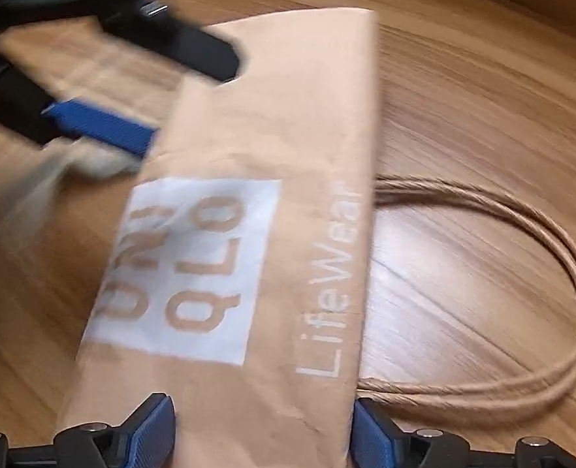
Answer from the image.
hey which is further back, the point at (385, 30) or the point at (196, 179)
point at (385, 30)
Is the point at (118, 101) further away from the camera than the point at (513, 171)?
Yes
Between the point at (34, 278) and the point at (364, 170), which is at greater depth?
point at (34, 278)
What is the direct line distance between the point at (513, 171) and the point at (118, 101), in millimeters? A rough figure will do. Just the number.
217
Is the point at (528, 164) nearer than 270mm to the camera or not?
Yes
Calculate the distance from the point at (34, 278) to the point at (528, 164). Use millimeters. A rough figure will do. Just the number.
239
